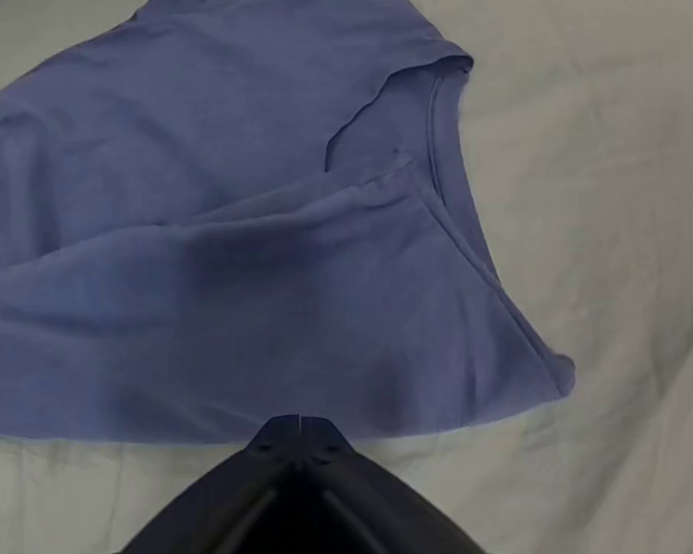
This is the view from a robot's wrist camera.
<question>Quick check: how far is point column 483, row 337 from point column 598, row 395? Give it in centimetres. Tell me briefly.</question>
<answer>The 3D distance between point column 483, row 337 and point column 598, row 395 comes to 5 cm.</answer>
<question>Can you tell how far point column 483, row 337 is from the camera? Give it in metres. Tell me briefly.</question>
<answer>Looking through the camera, point column 483, row 337 is about 0.17 m away.</answer>
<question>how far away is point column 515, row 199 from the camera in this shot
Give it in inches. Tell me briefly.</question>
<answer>Point column 515, row 199 lies at roughly 8 in from the camera.</answer>
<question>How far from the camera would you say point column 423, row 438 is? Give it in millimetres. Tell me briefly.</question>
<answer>The depth of point column 423, row 438 is 159 mm.</answer>
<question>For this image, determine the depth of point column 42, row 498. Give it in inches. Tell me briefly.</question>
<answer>The depth of point column 42, row 498 is 7 in.</answer>
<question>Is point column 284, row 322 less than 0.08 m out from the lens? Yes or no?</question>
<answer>no</answer>
